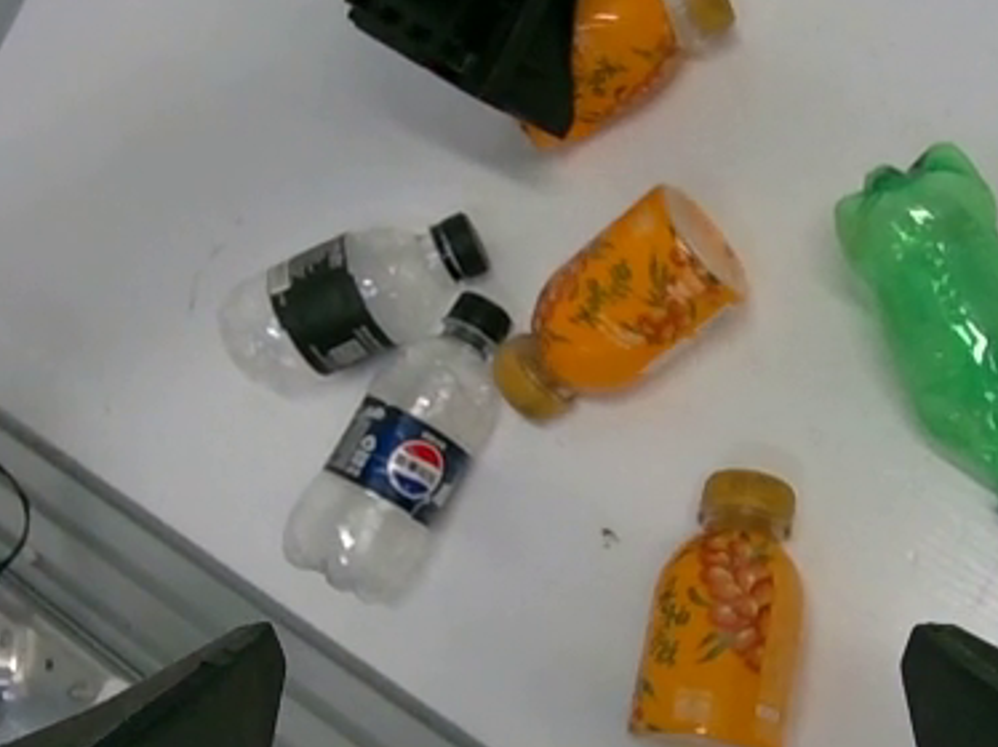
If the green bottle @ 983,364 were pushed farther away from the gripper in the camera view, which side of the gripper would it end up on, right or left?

right

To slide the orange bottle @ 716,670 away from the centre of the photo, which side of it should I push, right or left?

left

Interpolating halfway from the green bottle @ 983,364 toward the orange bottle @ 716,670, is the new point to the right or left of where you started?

left

